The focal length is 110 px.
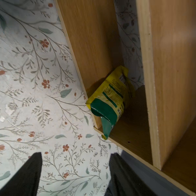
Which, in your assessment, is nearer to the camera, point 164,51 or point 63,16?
point 164,51

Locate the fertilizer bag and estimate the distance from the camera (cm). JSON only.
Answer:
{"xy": [110, 99], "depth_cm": 27.1}

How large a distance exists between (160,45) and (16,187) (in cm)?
16.7

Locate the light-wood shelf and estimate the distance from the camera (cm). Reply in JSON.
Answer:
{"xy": [176, 68], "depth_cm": 16.9}

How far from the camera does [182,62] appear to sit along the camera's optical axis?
0.181 meters

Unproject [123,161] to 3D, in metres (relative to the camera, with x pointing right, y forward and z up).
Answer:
(0.018, 0.085, -0.043)

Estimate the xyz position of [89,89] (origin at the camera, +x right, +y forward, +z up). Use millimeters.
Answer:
(-23, 271, 19)

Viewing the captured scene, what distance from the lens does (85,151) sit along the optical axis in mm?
326

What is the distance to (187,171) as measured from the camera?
199 millimetres

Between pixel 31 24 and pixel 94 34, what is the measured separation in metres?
0.135

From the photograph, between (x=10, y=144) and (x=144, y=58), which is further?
(x=10, y=144)

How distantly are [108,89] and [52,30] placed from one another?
176 mm

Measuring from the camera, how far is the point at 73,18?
21.6 cm

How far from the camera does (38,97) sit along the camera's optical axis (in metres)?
0.208

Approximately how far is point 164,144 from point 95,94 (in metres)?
0.146

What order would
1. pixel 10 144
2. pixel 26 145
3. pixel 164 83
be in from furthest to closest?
pixel 26 145 > pixel 10 144 > pixel 164 83

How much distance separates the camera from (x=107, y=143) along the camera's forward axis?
1.269 feet

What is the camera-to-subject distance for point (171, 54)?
152 mm

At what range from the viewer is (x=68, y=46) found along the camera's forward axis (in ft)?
0.745
